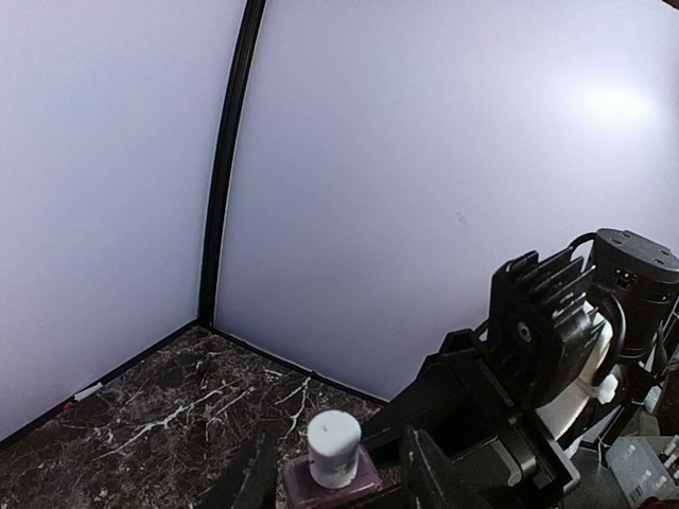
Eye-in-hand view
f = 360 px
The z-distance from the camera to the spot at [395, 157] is 25.3 inches.
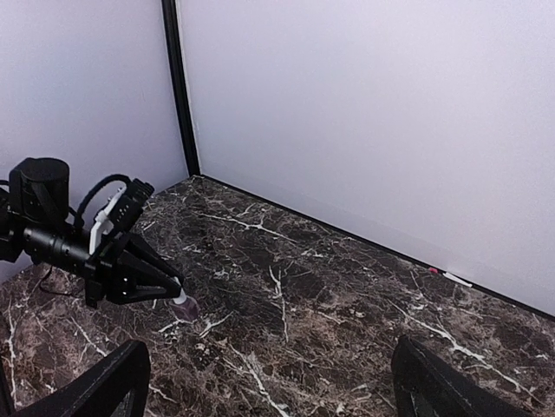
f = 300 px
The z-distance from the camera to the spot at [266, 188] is 31.0 inches.
